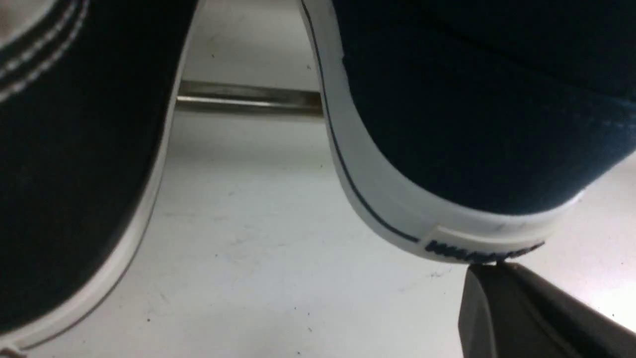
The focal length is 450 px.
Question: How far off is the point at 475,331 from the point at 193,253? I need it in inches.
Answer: It's about 5.1 in.

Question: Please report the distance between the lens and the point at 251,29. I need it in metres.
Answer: I'd say 0.259 m.

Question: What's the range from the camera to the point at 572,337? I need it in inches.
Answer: Around 3.4 in.

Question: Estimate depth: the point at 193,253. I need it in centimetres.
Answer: It's about 19.7 cm away.

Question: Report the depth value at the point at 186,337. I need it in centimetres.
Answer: 18.2 cm from the camera.

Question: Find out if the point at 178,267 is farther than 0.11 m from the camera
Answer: Yes.

